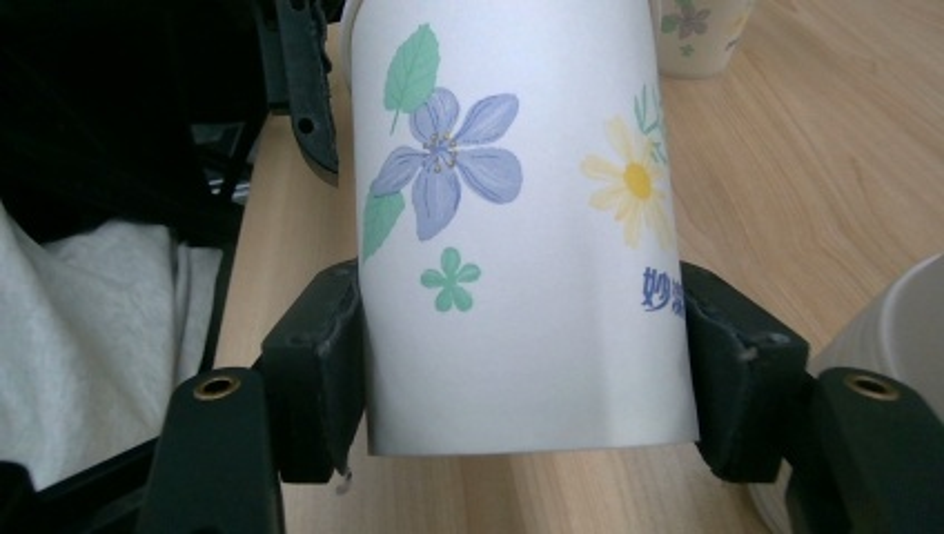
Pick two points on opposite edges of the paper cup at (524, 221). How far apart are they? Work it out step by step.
True size ≈ 5.4 cm
Endpoints: (359, 232), (673, 212)
Apparent size = √((673 − 359)² + (232 − 212)²) = 315 px
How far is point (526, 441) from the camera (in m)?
0.071
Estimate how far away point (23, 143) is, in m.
0.246
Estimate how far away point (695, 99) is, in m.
0.311
